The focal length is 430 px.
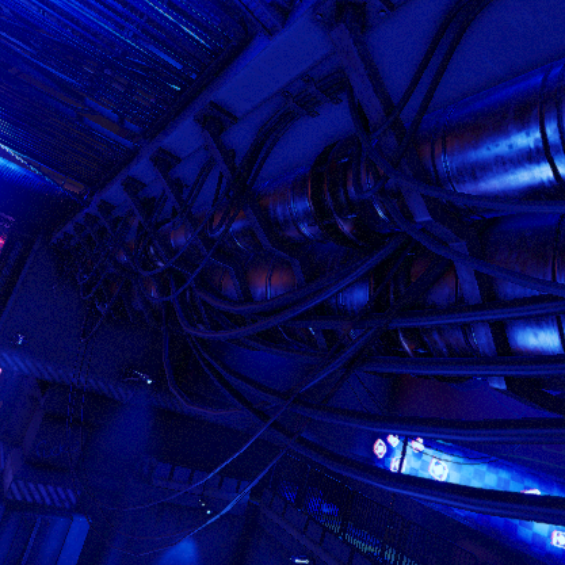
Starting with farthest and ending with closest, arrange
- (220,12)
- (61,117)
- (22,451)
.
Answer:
(22,451), (61,117), (220,12)

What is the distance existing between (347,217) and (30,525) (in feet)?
58.7

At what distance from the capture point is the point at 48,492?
52.7 feet

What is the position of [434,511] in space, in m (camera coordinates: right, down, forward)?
(7.08, 10.96, 22.47)

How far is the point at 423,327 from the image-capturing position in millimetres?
3818

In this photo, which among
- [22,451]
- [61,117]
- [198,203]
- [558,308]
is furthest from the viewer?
[22,451]

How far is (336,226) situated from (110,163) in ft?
16.2

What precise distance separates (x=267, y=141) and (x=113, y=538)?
1868 centimetres

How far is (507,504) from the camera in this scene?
282 cm

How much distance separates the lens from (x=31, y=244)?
51.4 ft

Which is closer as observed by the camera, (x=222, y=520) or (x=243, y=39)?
(x=243, y=39)

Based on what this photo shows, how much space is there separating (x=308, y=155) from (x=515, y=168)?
2.50 meters

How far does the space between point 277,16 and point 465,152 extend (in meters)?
1.65

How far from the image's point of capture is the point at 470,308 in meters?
3.48

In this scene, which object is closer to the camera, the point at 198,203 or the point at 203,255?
the point at 203,255

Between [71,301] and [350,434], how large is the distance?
16.2m

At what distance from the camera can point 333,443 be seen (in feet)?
77.5

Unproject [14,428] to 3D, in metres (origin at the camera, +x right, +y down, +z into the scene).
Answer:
(-20.56, 11.20, 31.09)

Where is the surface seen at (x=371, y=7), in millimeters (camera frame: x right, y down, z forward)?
(546, -1735, 2767)

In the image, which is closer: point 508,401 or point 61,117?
point 61,117

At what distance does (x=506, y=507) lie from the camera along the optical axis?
2.82m

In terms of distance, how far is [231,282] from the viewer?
22.9ft

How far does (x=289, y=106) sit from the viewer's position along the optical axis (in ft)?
13.2
